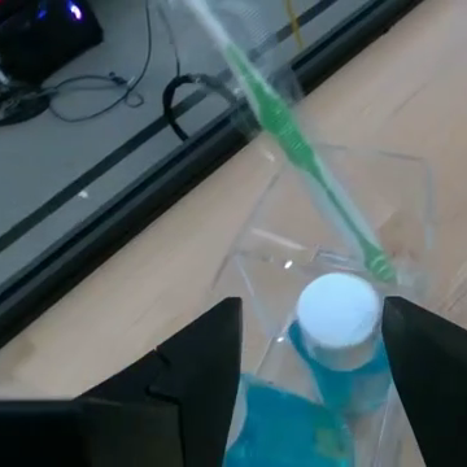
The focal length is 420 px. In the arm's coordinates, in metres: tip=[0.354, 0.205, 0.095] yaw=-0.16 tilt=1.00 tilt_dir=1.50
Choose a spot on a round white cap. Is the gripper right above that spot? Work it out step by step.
Round white cap: at (340, 340)
Where the gripper would land: (311, 315)
Error right in the picture ≈ 0.007 m
Error up in the picture ≈ -0.007 m
Picture right, in the arm's axes = (cos(yaw), sin(yaw)) = (cos(-0.16), sin(-0.16)) = (0.987, -0.159)
Picture up, in the arm's axes = (-sin(yaw), cos(yaw)) = (0.159, 0.987)
Move = error right × picture right + error up × picture up = 0.007 × (0.987, -0.159) + (-0.007) × (0.159, 0.987) = (0.006, -0.008) m
Goal = tip + move = (0.354, 0.205) + (0.006, -0.008) = (0.360, 0.197) m
Length of the move = √(0.006² + (-0.008)²) = 0.010 m
Lined up (within 0.02 m)? 0.010 < 0.02, so yes
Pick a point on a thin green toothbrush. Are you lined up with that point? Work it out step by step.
Thin green toothbrush: at (301, 145)
Where the gripper would land: (311, 315)
Error right in the picture ≈ 0.000 m
Error up in the picture ≈ 0.070 m
Picture right, in the arm's axes = (cos(yaw), sin(yaw)) = (cos(-0.16), sin(-0.16)) = (0.987, -0.159)
Picture up, in the arm's axes = (-sin(yaw), cos(yaw)) = (0.159, 0.987)
Move = error right × picture right + error up × picture up = 0.000 × (0.987, -0.159) + 0.070 × (0.159, 0.987) = (0.011, 0.069) m
Goal = tip + move = (0.354, 0.205) + (0.011, 0.069) = (0.365, 0.274) m
Length of the move = √(0.011² + 0.069²) = 0.070 m
Lined up (within 0.02 m)? 0.070 ≥ 0.02, so no
